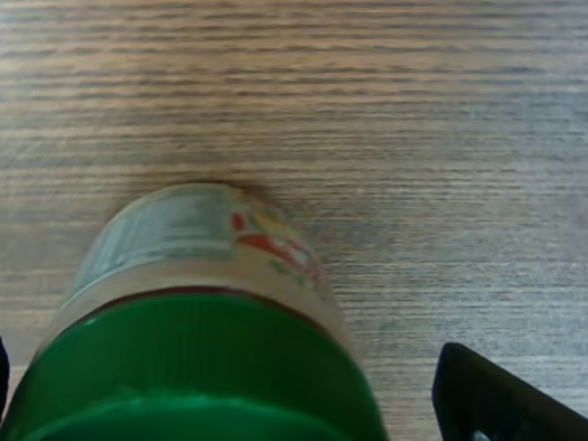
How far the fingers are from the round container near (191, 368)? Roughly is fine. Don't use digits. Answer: Twenty-nine millimetres
